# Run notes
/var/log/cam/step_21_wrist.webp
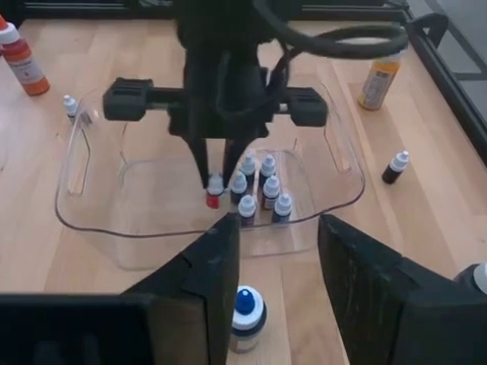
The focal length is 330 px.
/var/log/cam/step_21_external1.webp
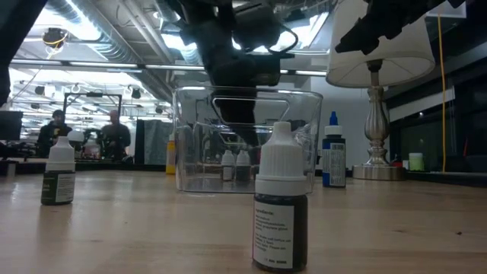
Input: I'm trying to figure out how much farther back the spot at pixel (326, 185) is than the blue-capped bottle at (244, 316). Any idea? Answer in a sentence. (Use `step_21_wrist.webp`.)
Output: Measured from the camera, the spot at pixel (326, 185) sits behind the blue-capped bottle at (244, 316) by 7.1 inches.
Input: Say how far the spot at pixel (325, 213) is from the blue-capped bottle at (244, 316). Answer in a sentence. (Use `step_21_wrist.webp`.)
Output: A straight line from the spot at pixel (325, 213) to the blue-capped bottle at (244, 316) would be 7.5 inches long.
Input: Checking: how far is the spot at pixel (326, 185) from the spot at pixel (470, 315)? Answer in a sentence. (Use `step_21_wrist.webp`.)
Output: The direct distance between the spot at pixel (326, 185) and the spot at pixel (470, 315) works out to 14.7 inches.
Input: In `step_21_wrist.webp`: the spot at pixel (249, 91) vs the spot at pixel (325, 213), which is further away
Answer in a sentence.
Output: Of the spot at pixel (249, 91) and the spot at pixel (325, 213), the one sitting further away is the spot at pixel (325, 213).
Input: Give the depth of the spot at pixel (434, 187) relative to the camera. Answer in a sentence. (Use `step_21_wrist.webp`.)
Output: As far as I can tell, the spot at pixel (434, 187) is 16.1 inches from the camera.
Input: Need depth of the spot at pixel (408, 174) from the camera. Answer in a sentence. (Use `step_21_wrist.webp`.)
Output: The spot at pixel (408, 174) appears at a camera distance of 16.5 inches.
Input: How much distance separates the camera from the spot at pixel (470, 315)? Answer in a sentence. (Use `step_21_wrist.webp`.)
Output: The spot at pixel (470, 315) sits 1.6 inches from the camera.
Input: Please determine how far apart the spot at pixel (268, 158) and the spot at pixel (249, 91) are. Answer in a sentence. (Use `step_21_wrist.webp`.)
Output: In the real scene, the spot at pixel (268, 158) and the spot at pixel (249, 91) are separated by 6.3 inches, point to point.
